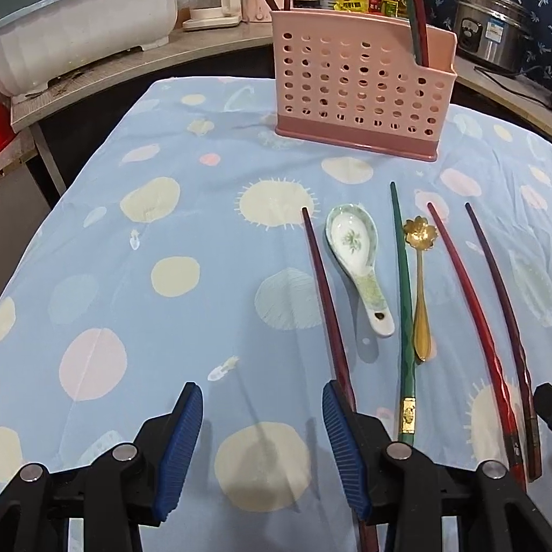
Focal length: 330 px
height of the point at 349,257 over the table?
The point at 349,257 is 0.000 meters above the table.
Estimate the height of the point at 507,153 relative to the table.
Relative to the table, the height of the point at 507,153 is 0.018 meters.
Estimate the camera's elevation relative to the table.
The lens's height over the table is 0.168 meters.
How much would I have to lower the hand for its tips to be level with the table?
The fingertips are 0.041 meters off the table.
